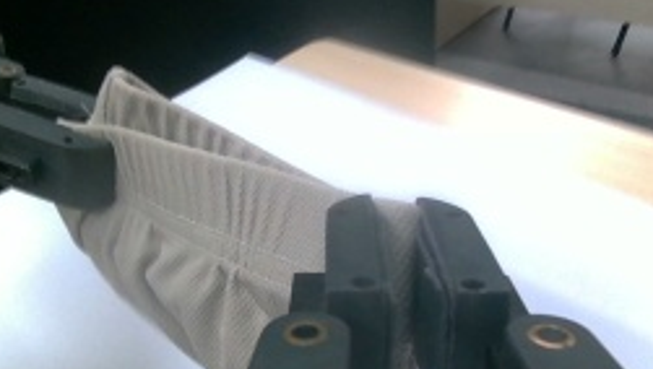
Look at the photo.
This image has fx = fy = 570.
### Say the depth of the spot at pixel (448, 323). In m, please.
The spot at pixel (448, 323) sits about 0.076 m away.

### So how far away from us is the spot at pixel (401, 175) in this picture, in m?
Close to 0.420 m.

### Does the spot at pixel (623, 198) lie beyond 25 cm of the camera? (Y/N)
Y

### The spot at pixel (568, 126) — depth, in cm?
46.2 cm.

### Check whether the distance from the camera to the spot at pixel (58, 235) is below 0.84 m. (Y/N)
Y

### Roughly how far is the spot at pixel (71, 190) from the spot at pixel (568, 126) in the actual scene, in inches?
About 16.0 in, straight-line.

